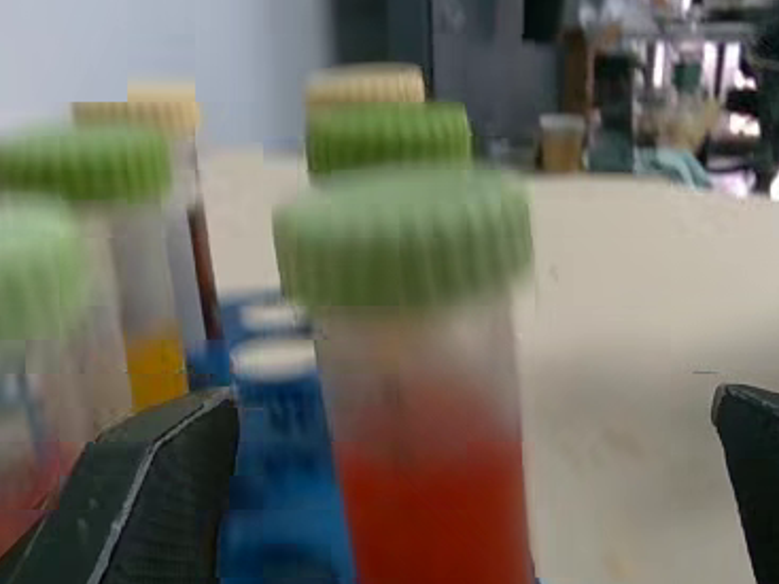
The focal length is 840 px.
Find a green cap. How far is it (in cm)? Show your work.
Location: (406, 238)
Opposite edges: (276, 255), (529, 223)
Span in the image = √((529 − 276)² + (255 − 223)²) = 255 px
Physical span ≈ 3.4 cm
Depth = focal length × physical span ÷ span in the image = 840 × 3.4 ÷ 255 = 11.2 cm
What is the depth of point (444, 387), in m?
0.112
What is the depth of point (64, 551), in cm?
6.4
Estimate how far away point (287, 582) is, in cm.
15.4
